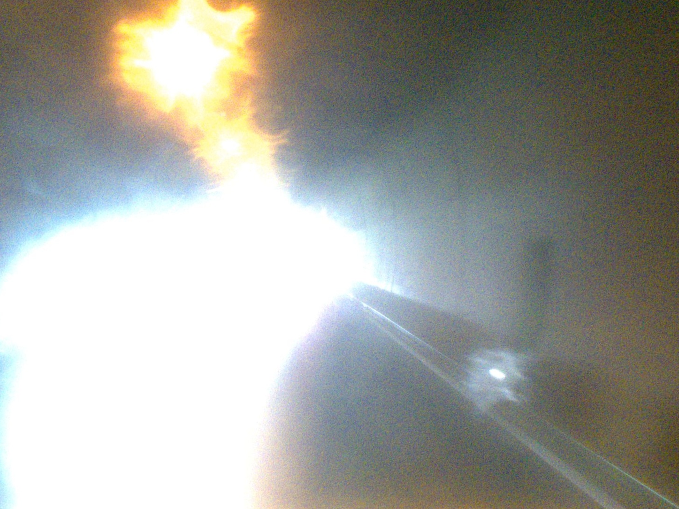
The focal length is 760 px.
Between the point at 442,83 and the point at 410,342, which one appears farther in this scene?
the point at 442,83

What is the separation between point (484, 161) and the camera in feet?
47.7

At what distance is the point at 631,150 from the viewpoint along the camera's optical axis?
8643 mm

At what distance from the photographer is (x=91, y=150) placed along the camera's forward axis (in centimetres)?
2263

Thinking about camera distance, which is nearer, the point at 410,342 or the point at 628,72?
the point at 628,72

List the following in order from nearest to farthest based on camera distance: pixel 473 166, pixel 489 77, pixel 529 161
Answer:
1. pixel 529 161
2. pixel 489 77
3. pixel 473 166

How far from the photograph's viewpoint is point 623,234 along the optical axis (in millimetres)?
8793

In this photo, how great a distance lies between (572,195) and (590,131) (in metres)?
0.97

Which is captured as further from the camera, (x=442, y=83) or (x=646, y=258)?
(x=442, y=83)

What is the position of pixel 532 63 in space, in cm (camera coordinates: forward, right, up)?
(1100, 277, 261)

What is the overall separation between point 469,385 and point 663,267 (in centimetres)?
257

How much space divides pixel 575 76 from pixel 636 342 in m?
3.41

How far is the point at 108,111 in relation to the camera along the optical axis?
1906 cm

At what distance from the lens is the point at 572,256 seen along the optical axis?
409 inches

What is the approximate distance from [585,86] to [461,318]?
694 centimetres

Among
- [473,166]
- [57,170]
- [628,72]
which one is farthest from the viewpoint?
[57,170]

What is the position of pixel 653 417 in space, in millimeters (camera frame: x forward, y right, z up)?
(6839, 2779, -1372)

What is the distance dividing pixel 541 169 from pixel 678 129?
3839 mm

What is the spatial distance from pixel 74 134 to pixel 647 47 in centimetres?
1617

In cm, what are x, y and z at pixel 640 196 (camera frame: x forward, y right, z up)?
(839, 327, 60)

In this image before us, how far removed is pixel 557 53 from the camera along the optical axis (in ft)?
33.0

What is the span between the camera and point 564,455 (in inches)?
235

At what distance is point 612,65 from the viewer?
868 cm
